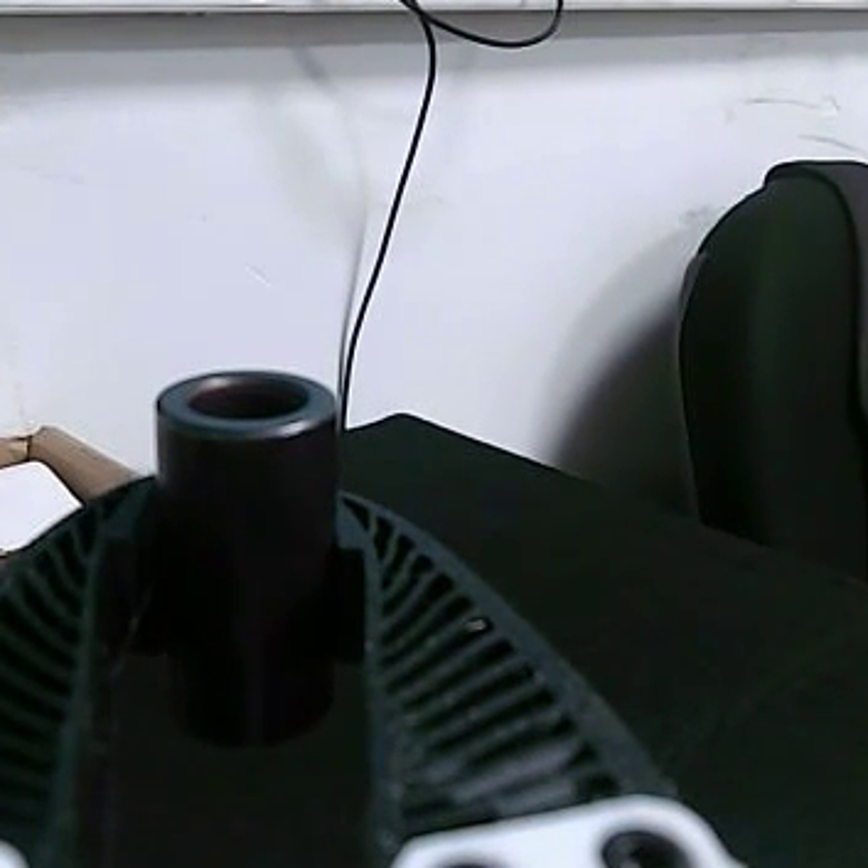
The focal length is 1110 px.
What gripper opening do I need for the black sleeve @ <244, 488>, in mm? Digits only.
20

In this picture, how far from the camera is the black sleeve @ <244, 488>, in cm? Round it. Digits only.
12

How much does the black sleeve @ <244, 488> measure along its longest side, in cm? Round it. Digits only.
4

